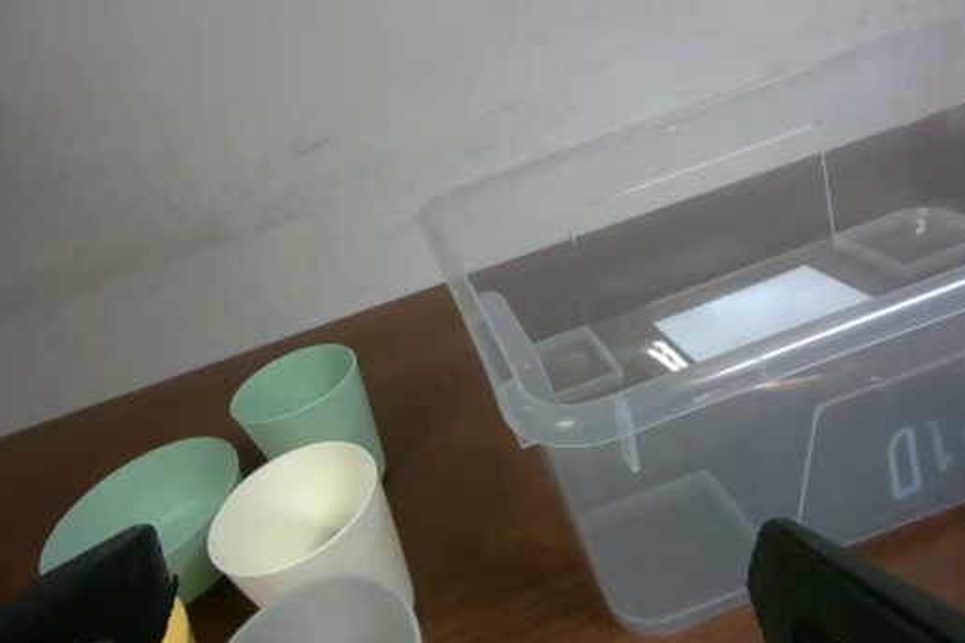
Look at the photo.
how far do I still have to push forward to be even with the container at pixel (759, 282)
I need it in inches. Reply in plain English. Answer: The forward distance from the fingertips along the gripper's axis to the container at pixel (759, 282) is 13.9 in.
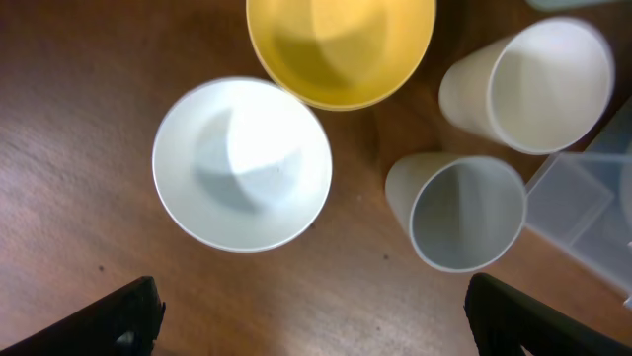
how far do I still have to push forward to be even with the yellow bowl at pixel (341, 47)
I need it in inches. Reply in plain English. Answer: The forward distance from the fingertips along the gripper's axis to the yellow bowl at pixel (341, 47) is 7.7 in.
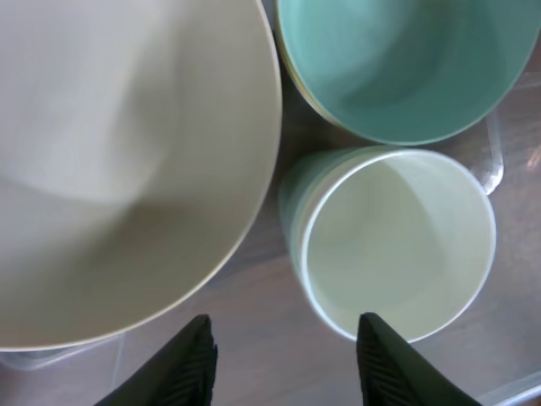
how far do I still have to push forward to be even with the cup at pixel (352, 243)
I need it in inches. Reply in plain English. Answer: The forward distance from the fingertips along the gripper's axis to the cup at pixel (352, 243) is 5.0 in.
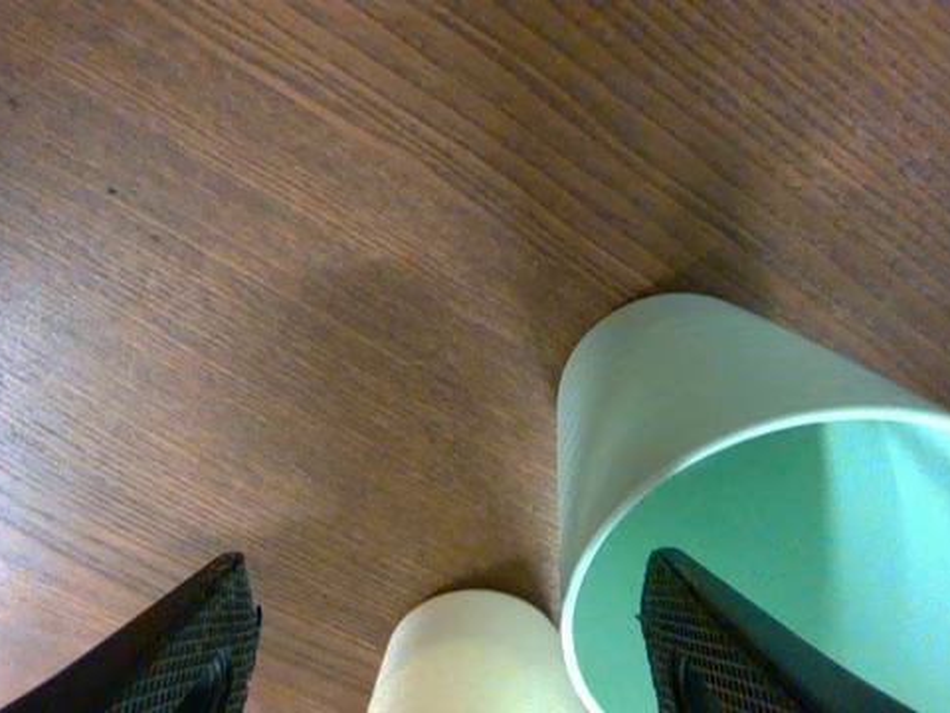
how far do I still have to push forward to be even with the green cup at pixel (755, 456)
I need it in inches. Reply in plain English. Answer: The forward distance from the fingertips along the gripper's axis to the green cup at pixel (755, 456) is 2.7 in.
